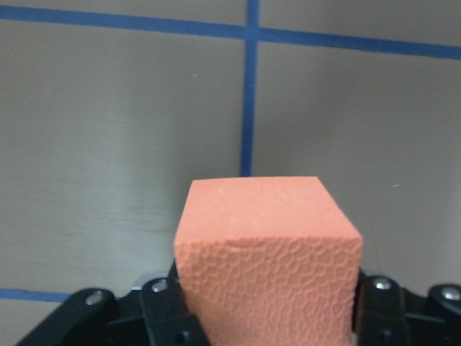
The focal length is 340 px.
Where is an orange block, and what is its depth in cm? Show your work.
Position in the image: (268, 250)
Edge pixels: (176, 261), (359, 261)
Apparent size = 359 - 176 = 183 px
True size ≈ 6.3 cm
Distance from the camera = focal length · true size / apparent size = 340 · 6.3 / 183 = 11.7 cm
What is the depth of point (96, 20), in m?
0.25
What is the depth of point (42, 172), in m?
0.28
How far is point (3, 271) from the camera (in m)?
0.29
